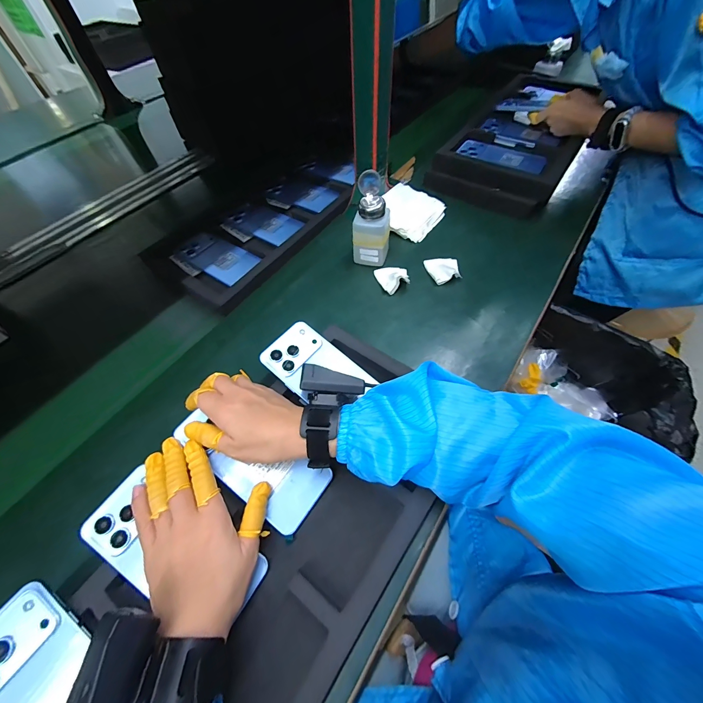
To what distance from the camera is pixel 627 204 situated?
60.3cm

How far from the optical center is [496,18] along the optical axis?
61.3 centimetres

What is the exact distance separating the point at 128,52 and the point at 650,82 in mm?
2128

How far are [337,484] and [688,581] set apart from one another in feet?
0.848

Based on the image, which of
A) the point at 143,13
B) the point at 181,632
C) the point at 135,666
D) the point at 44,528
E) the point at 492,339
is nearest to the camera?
the point at 135,666

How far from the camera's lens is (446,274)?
487mm

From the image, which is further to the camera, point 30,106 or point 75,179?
point 75,179

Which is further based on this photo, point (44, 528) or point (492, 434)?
point (44, 528)

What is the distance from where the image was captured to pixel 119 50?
1479 mm

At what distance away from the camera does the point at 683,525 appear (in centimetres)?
17.7

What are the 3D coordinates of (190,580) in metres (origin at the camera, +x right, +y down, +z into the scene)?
(-0.129, 0.183, 0.248)

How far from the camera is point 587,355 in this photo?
654 mm

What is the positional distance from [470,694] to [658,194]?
2.522 feet

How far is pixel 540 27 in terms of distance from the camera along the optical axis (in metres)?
0.596

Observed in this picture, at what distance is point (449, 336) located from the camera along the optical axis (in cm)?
43.7

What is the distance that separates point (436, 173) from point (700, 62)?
13.68 inches

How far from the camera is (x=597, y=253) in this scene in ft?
2.167

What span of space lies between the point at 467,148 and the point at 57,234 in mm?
816

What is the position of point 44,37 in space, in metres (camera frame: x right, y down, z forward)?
(-1.430, -1.462, 1.442)

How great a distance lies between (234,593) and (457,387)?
0.879 ft

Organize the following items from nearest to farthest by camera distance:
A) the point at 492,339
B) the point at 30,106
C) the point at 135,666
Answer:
the point at 135,666 → the point at 492,339 → the point at 30,106

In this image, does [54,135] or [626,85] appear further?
[54,135]

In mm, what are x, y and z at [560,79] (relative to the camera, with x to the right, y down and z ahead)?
(496, -647, 737)
